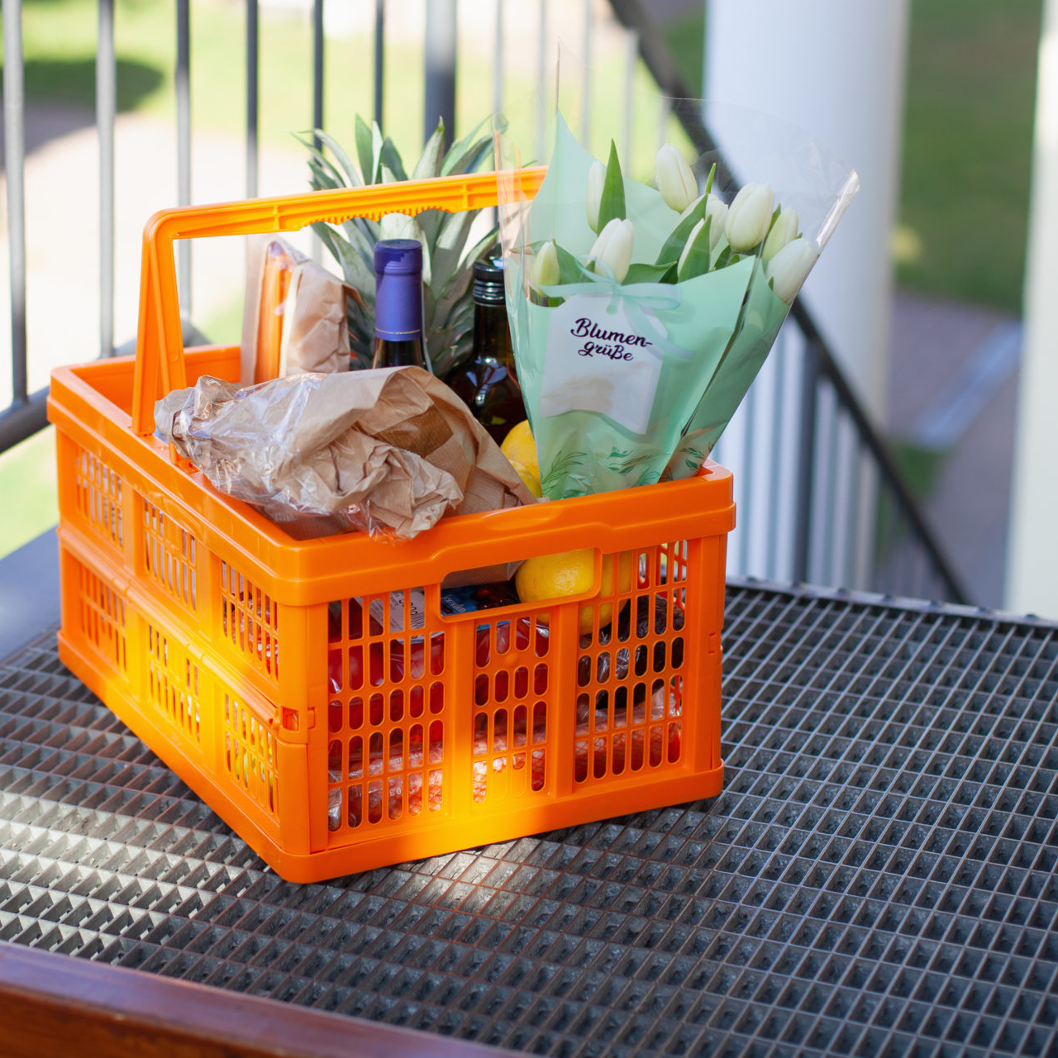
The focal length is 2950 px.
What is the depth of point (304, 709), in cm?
196.9
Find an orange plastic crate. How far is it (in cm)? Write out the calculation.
Pixel: (366, 621)
Opposite edges: (62, 469), (722, 787)
Span in the image = √((722 − 62)² + (787 − 469)²) = 733 px
Physical span ≈ 51.3 cm
Depth = focal length × physical span / span in the image = 2950 × 51.3 / 733 = 206.5 cm
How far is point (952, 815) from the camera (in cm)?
217.1
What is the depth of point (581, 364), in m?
2.00
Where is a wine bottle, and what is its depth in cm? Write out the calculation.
Pixel: (489, 357)
Opposite edges: (487, 256), (495, 440)
Span in the image = √((495 − 487)² + (440 − 256)²) = 184 px
Physical span ≈ 13.7 cm
Depth = focal length × physical span / span in the image = 2950 × 13.7 / 184 = 219.6 cm
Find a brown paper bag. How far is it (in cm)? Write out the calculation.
Pixel: (343, 448)
Opposite edges: (157, 423), (517, 474)
Span in the image = √((517 − 157)² + (474 − 423)²) = 364 px
Physical span ≈ 24.1 cm
Depth = focal length × physical span / span in the image = 2950 × 24.1 / 364 = 195.3 cm
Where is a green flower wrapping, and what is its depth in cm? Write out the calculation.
Pixel: (644, 313)
Opposite edges: (567, 495), (690, 169)
Span in the image = √((690 − 567)² + (495 − 169)²) = 348 px
Physical span ≈ 23.8 cm
Depth = focal length × physical span / span in the image = 2950 × 23.8 / 348 = 201.8 cm
